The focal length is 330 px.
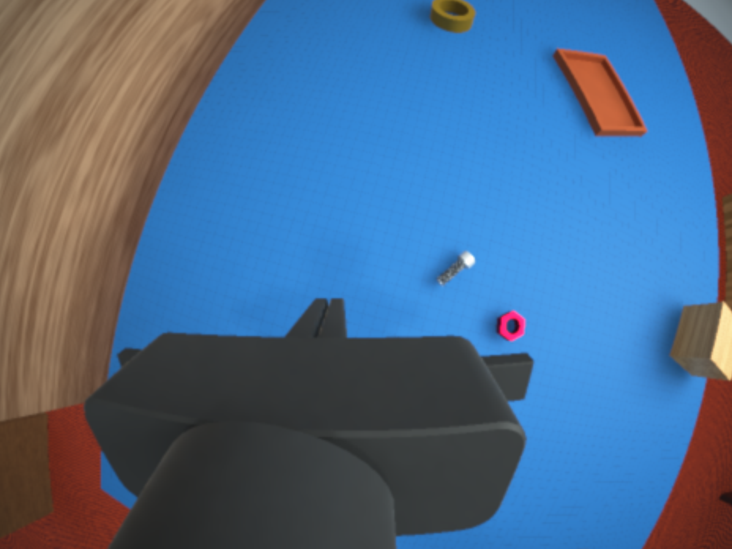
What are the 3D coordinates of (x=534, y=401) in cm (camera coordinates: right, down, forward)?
(13.4, 10.0, 22.6)

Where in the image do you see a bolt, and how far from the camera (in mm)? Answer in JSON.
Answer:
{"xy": [456, 267], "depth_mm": 232}

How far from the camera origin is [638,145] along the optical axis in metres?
0.256

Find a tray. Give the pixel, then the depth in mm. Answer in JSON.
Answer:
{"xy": [600, 93], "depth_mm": 262}

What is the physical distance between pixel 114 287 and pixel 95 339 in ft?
0.301

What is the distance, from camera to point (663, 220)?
0.244 meters

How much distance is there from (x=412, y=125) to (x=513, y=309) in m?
0.172

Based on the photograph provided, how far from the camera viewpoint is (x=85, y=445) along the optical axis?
1102 mm

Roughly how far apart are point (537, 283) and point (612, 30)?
42.0cm

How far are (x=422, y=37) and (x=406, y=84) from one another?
0.074m

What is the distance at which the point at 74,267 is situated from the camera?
33.0 cm

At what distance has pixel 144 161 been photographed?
0.419 m

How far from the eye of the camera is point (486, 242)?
24.4 centimetres

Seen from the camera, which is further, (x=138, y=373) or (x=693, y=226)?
(x=693, y=226)

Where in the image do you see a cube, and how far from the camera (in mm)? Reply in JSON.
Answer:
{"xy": [707, 341], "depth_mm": 181}

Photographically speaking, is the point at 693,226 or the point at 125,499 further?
the point at 693,226

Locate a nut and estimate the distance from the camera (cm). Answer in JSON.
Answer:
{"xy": [516, 330], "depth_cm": 22.8}

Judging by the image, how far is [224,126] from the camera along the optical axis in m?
0.264

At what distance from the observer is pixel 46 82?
195 millimetres

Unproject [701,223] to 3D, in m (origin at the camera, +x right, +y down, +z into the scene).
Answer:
(0.399, -0.063, 0.243)
